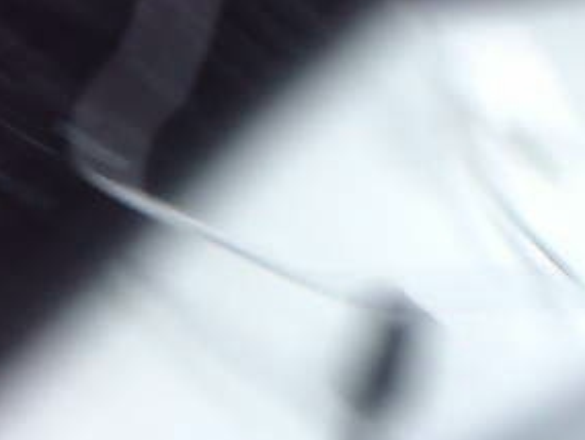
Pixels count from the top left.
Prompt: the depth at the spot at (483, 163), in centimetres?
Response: Roughly 38.1cm.

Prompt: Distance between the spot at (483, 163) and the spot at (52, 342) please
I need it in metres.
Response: Estimated: 0.183m.

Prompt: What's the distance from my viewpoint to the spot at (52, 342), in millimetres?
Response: The depth is 292mm.

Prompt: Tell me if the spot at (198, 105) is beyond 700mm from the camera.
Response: no

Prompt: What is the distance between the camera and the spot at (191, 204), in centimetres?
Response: Roughly 34.1cm.

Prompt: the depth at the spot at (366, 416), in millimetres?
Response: 274mm or so.

